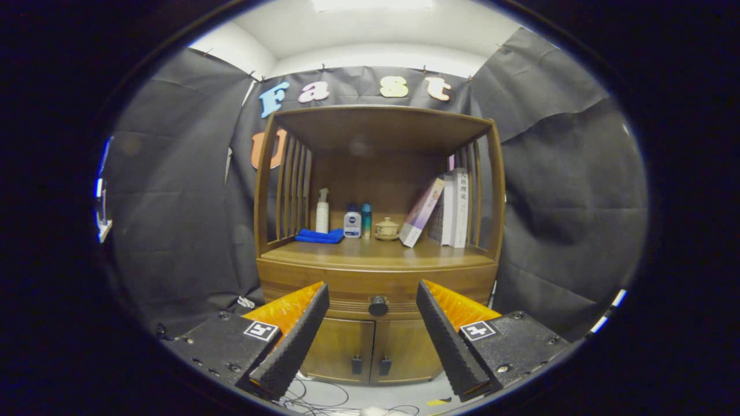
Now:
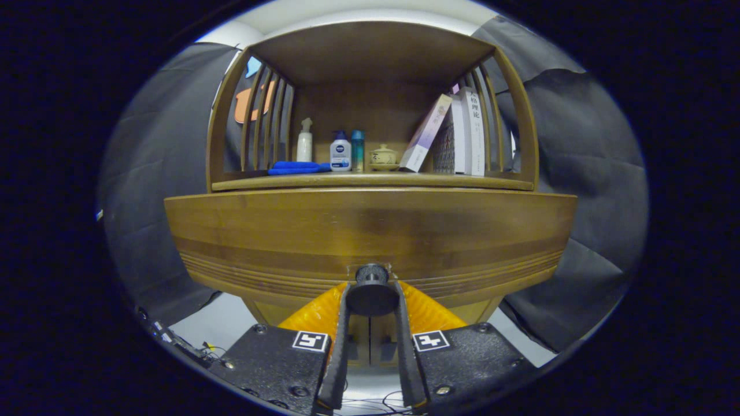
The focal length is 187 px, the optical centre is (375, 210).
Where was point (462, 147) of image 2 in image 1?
[449, 225]
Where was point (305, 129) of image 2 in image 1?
[323, 198]
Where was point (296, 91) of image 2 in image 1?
[313, 155]
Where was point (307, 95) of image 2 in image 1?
[323, 159]
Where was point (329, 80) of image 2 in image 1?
[343, 149]
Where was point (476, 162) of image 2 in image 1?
[459, 237]
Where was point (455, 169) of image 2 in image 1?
[442, 242]
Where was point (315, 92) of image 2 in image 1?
[330, 157]
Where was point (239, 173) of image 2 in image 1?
[276, 243]
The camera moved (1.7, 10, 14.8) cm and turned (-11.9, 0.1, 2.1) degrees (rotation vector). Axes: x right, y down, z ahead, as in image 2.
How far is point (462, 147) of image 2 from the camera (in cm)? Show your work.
Same point in image 1: (449, 225)
Lens distortion: too large to triangulate
Estimated depth ~ 38.2 cm
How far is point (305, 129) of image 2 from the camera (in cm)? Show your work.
Same point in image 1: (323, 198)
Lens distortion: too large to triangulate
Estimated depth ~ 49.4 cm
